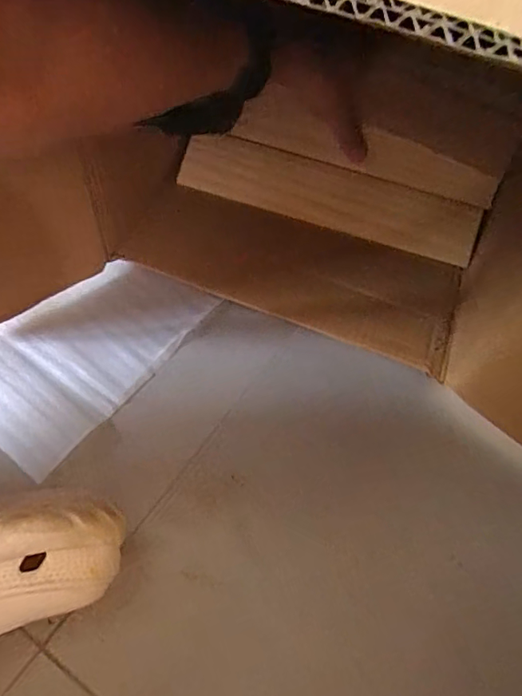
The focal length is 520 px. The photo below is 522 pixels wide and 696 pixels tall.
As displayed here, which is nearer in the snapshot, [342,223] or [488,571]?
[488,571]

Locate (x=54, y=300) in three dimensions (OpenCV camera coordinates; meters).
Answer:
(-0.181, -0.042, 0.461)

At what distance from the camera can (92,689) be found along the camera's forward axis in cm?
33.7

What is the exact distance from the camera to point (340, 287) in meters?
0.48

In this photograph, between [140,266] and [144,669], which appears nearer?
[144,669]

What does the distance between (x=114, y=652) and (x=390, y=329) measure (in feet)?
1.07

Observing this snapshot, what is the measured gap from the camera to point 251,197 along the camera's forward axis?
0.53 m

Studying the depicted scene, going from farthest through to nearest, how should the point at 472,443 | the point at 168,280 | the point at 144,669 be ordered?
the point at 168,280, the point at 472,443, the point at 144,669

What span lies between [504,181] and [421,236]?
90mm

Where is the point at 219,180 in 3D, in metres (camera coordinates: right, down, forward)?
(-0.042, -0.168, 0.529)

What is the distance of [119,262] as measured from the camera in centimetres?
48.4

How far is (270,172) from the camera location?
52.7cm

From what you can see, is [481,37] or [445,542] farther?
[445,542]

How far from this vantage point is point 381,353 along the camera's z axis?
45.5 cm

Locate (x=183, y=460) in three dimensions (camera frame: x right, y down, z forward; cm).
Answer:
(-6.0, 8.8, 41.1)

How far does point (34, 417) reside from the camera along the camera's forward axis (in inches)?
16.30

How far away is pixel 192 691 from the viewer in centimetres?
34.4

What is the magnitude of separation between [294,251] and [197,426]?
19.5 centimetres

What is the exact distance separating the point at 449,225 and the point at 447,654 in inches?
14.64

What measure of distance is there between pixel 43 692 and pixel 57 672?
0.042 ft

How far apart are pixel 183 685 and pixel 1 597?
145mm

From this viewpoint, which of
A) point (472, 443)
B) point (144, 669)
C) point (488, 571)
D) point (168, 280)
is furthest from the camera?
point (168, 280)

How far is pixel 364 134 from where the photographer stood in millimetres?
505
